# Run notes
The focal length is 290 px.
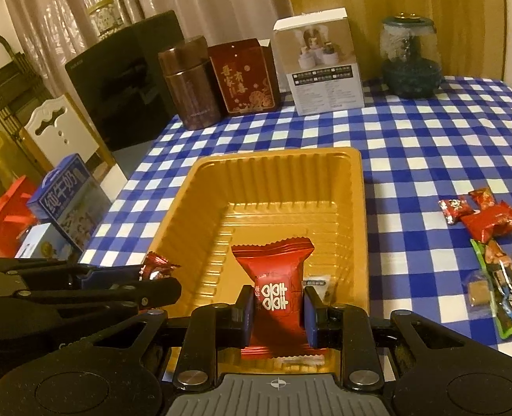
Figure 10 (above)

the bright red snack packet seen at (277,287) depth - 134 mm
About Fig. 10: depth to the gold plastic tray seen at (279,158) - 362 mm
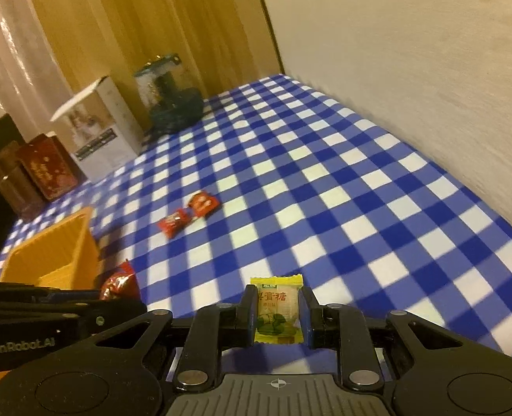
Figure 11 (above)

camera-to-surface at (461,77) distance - 210 mm
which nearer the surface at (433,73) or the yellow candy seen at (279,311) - The yellow candy seen at (279,311)
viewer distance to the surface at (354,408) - 44 mm
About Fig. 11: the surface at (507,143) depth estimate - 186 mm
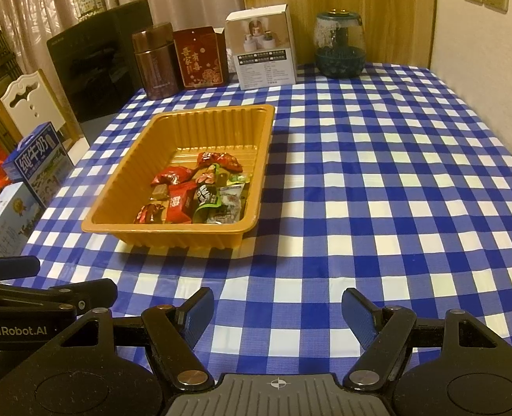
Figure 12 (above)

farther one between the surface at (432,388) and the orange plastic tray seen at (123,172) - The orange plastic tray seen at (123,172)
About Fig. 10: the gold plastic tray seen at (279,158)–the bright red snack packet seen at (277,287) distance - 250 mm
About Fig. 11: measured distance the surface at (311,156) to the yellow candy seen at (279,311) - 294 mm
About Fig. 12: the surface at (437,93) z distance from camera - 563 mm
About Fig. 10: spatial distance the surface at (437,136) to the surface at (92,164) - 1586 mm
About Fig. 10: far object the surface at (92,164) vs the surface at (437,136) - The surface at (92,164)
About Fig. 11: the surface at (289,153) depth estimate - 417 mm
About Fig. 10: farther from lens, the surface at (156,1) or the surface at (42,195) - The surface at (156,1)
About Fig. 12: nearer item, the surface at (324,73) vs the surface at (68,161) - The surface at (324,73)
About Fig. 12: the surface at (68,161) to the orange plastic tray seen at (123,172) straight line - 792 mm
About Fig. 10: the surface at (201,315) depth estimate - 88 mm
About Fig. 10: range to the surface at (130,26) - 653 mm
